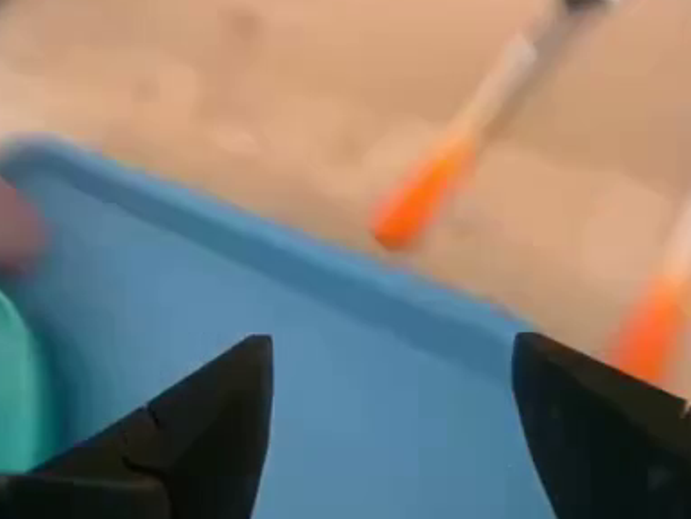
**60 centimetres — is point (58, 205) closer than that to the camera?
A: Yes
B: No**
A

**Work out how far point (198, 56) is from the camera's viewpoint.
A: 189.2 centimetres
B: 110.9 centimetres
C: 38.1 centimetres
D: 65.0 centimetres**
C

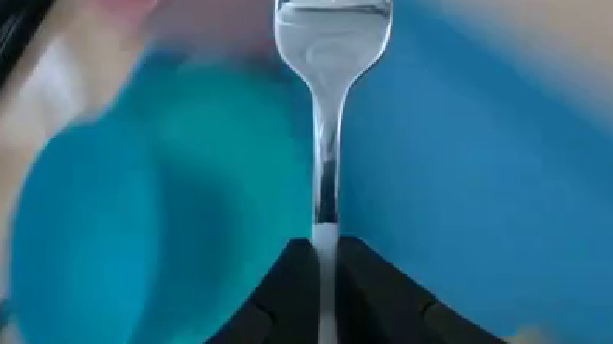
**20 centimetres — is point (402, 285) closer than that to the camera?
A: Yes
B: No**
A

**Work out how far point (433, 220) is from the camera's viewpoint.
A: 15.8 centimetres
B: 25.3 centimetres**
B

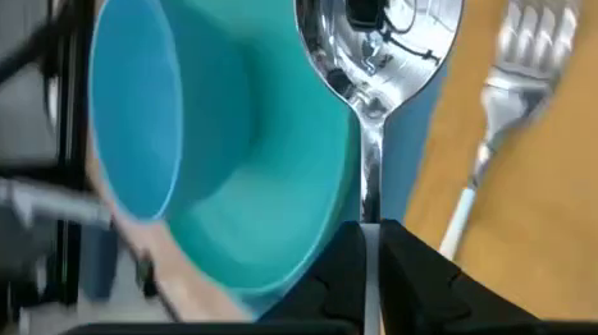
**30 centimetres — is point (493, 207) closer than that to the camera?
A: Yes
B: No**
A

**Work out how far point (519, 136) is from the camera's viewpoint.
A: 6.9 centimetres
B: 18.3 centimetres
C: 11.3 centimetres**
B

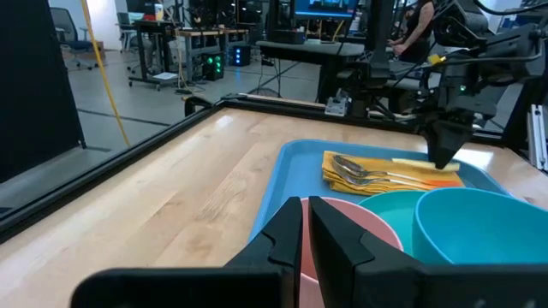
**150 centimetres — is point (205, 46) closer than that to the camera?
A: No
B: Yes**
A

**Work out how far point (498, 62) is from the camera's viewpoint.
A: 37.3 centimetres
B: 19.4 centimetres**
A

